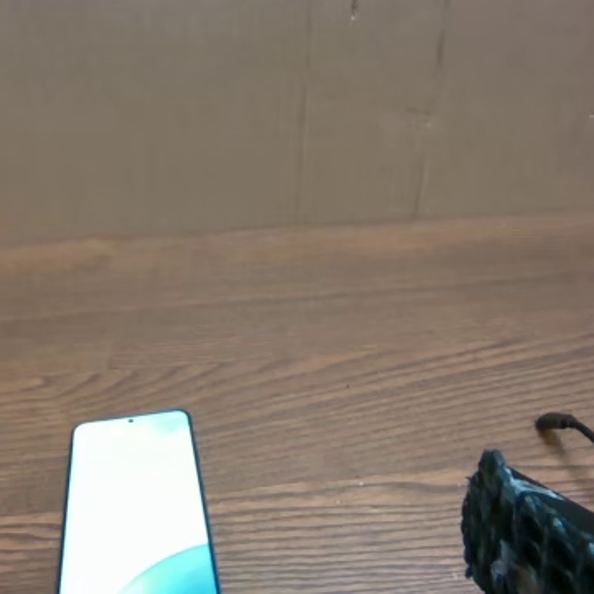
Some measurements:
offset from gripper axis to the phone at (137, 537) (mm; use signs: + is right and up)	[-42, -158]
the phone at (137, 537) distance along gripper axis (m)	0.121
